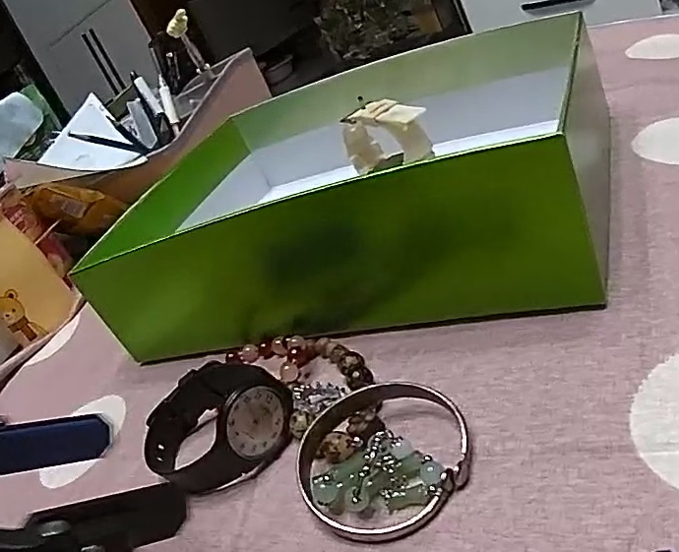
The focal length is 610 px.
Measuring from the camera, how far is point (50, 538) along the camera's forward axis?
0.138m

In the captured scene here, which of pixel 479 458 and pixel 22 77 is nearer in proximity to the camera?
pixel 479 458

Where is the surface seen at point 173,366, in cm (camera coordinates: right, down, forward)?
(-9.6, 4.9, 33.9)

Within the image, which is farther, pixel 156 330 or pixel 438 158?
pixel 156 330

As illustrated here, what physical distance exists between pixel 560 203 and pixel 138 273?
209 mm

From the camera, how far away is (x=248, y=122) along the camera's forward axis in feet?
1.541

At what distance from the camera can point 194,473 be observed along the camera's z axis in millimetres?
231

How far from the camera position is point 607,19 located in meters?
1.609

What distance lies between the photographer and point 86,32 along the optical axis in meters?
2.700

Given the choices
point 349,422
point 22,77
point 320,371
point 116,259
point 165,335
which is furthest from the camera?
point 22,77

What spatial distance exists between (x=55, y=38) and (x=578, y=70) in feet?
10.564

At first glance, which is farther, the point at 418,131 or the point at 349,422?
the point at 418,131

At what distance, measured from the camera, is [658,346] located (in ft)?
0.628

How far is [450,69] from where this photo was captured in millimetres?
388

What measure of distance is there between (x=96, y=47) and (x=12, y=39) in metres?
1.768

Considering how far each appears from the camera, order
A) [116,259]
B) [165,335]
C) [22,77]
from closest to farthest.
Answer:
1. [116,259]
2. [165,335]
3. [22,77]

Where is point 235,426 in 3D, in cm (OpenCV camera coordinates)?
(-4.0, 5.6, 22.4)

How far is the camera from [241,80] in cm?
63.7

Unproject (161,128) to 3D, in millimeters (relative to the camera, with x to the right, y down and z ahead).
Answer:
(-185, -158, 603)

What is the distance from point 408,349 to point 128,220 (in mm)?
216

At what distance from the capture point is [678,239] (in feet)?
0.764

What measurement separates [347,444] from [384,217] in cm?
8.6

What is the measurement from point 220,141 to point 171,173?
0.062 metres
